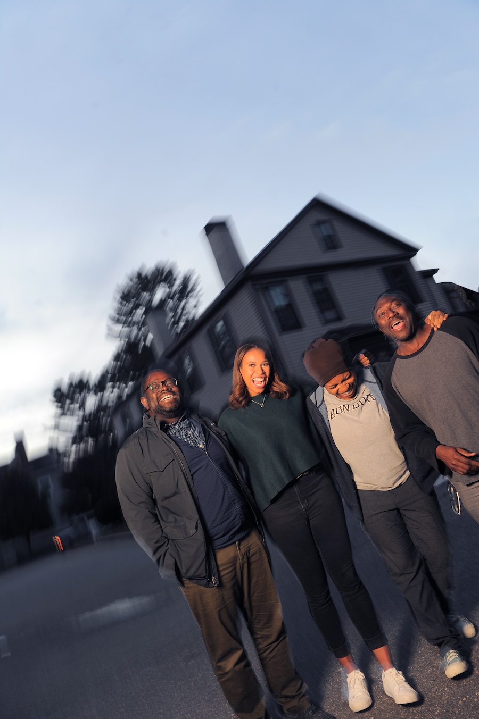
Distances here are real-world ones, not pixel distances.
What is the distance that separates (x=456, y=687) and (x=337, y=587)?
0.79m

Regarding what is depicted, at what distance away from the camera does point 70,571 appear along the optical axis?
18297mm

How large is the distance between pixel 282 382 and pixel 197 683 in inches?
103

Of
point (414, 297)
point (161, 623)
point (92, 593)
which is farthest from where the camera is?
point (414, 297)

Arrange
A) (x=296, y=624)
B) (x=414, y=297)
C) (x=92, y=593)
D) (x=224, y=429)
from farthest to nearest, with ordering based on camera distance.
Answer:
1. (x=414, y=297)
2. (x=92, y=593)
3. (x=296, y=624)
4. (x=224, y=429)

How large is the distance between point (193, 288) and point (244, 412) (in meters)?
44.9

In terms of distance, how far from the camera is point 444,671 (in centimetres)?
341

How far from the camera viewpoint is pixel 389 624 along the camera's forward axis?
14.8 ft

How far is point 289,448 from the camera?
11.7ft

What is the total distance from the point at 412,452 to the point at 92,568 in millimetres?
14831

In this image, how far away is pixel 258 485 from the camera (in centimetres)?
356

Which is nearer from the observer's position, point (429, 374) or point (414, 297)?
point (429, 374)

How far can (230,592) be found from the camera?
3.39m

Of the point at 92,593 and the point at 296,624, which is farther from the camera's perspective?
the point at 92,593

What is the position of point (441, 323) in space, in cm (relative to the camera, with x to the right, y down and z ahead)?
(113, -20, 337)

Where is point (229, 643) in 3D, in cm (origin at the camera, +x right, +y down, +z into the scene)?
(-6, 158, 335)

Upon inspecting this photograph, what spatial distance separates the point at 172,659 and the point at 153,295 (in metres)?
44.0

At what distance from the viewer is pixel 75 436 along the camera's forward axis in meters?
48.8

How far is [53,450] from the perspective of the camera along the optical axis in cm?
5603

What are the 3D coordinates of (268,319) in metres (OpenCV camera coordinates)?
(1.07, -1.48, 22.20)

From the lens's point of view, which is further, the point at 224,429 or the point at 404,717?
the point at 224,429

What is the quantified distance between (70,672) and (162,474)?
4016 mm

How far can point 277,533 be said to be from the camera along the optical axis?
355cm
